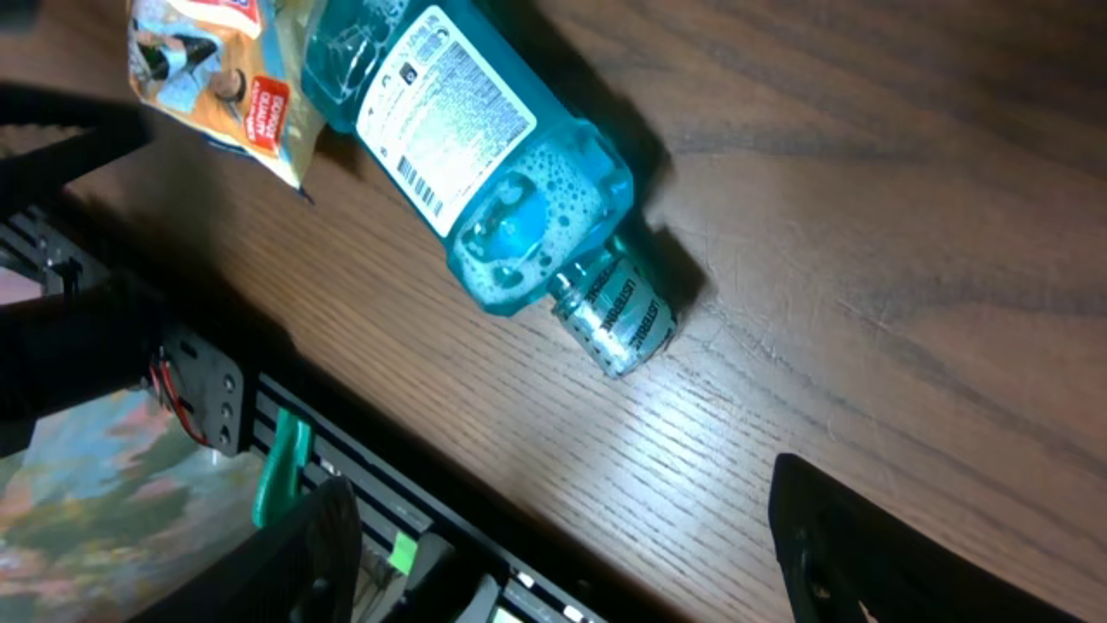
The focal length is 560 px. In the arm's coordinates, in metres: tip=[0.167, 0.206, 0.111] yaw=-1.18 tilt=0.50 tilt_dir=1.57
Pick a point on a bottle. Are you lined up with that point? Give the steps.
Bottle: pixel (509, 172)
Spot straight below the gripper: (706, 333)
Gap right in the picture ≈ -0.058 m
Gap up in the picture ≈ 0.055 m
Picture right, in the arm's axes = (cos(yaw), sin(yaw)) = (cos(-1.18), sin(-1.18)) = (0.381, -0.925)
Picture up, in the arm's axes = (-sin(yaw), cos(yaw)) = (0.925, 0.381)
Move = gap right · picture right + gap up · picture up = -0.058 · (0.381, -0.925) + 0.055 · (0.925, 0.381) = (0.029, 0.075) m
Target = tip + move = (0.167, 0.206) + (0.029, 0.075) = (0.196, 0.281) m
Distance to move = √(0.029² + 0.075²) = 0.080 m
Lined up (within 0.02 m)? 0.080 ≥ 0.02, so no
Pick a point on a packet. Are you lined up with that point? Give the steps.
Packet: pixel (217, 49)
Spot straight below the gripper: (706, 333)
Gap right in the picture ≈ -0.208 m
Gap up in the picture ≈ 0.107 m
Picture right, in the arm's axes = (cos(yaw), sin(yaw)) = (cos(-1.18), sin(-1.18)) = (0.381, -0.925)
Picture up, in the arm's axes = (-sin(yaw), cos(yaw)) = (0.925, 0.381)
Move = gap right · picture right + gap up · picture up = -0.208 · (0.381, -0.925) + 0.107 · (0.925, 0.381) = (0.020, 0.233) m
Target = tip + move = (0.167, 0.206) + (0.020, 0.233) = (0.187, 0.439) m
Distance to move = √(0.020² + 0.233²) = 0.234 m
Lined up (within 0.02 m)? 0.234 ≥ 0.02, so no
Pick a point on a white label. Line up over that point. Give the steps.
White label: pixel (443, 120)
Spot straight below the gripper: (706, 333)
Gap right in the picture ≈ -0.084 m
Gap up in the picture ≈ 0.072 m
Picture right, in the arm's axes = (cos(yaw), sin(yaw)) = (cos(-1.18), sin(-1.18)) = (0.381, -0.925)
Picture up, in the arm's axes = (-sin(yaw), cos(yaw)) = (0.925, 0.381)
Move = gap right · picture right + gap up · picture up = -0.084 · (0.381, -0.925) + 0.072 · (0.925, 0.381) = (0.035, 0.105) m
Target = tip + move = (0.167, 0.206) + (0.035, 0.105) = (0.202, 0.311) m
Distance to move = √(0.035² + 0.105²) = 0.111 m
Lined up before moving (within 0.02 m)? 0.111 ≥ 0.02, so no
